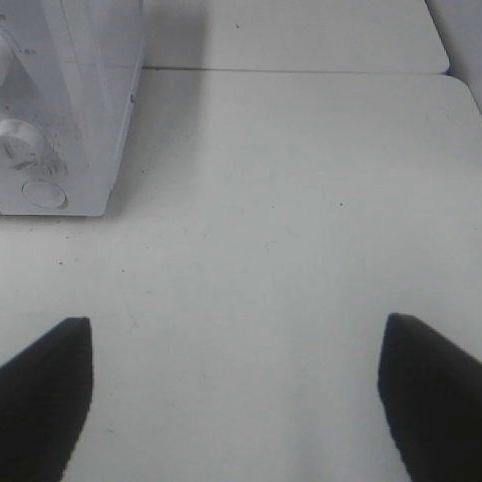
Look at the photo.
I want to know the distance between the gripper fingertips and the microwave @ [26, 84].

About 290 millimeters.

